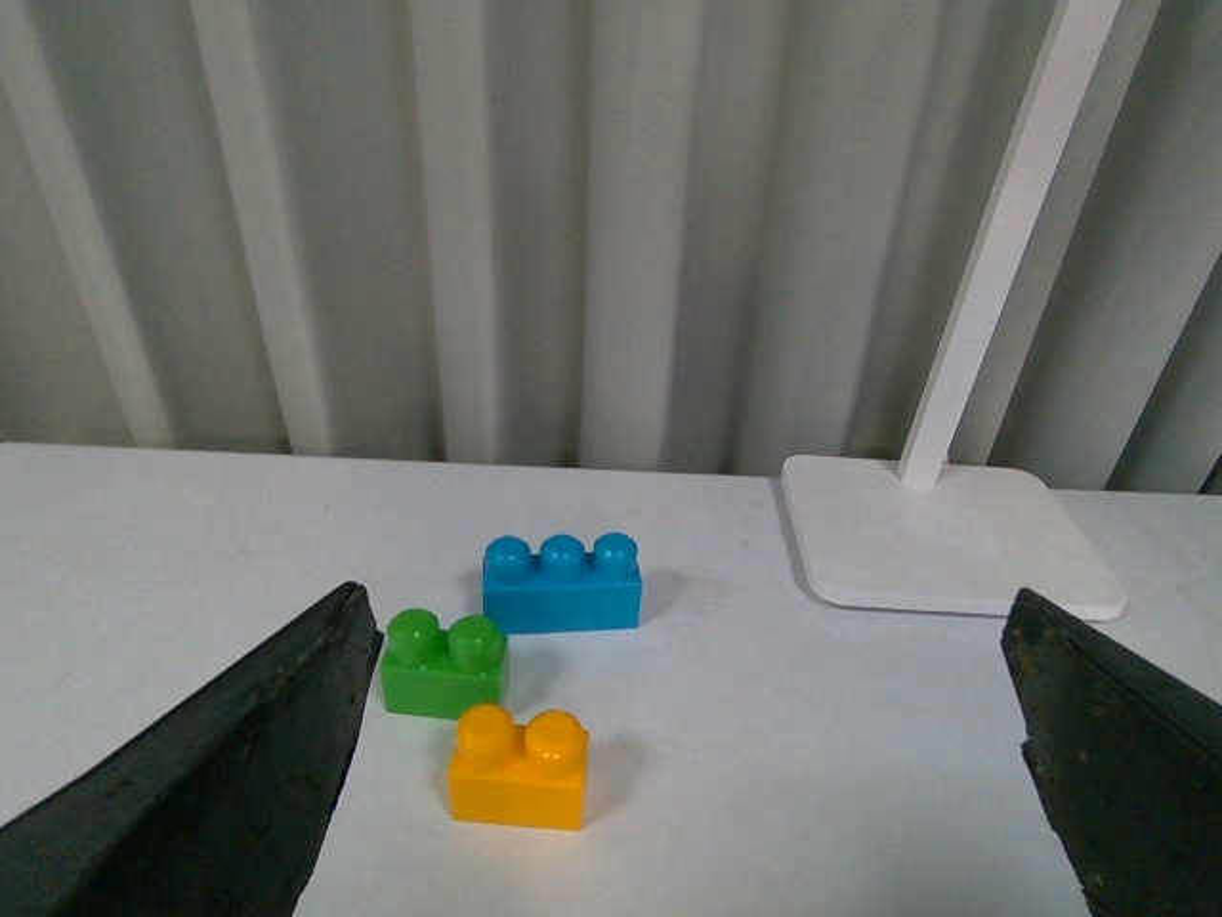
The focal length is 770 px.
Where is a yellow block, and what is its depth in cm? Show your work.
Position in the image: (518, 770)
Endpoints: (450, 761), (587, 772)
Size in the image = √((587 - 450)² + (772 - 761)²) = 137 px
True size ≈ 6.3 cm
Depth = focal length × true size / size in the image = 770 × 6.3 / 137 = 35.4 cm
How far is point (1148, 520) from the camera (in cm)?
63.7
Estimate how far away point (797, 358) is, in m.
0.64
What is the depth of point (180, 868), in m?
0.06
